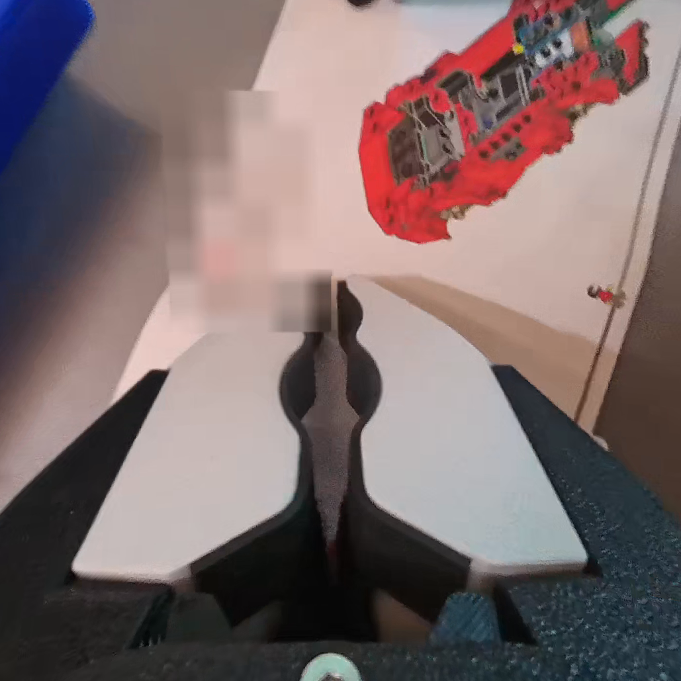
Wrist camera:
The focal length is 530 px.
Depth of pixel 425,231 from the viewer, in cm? 15.8 cm
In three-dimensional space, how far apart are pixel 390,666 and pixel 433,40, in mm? 165 mm
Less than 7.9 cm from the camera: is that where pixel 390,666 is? yes
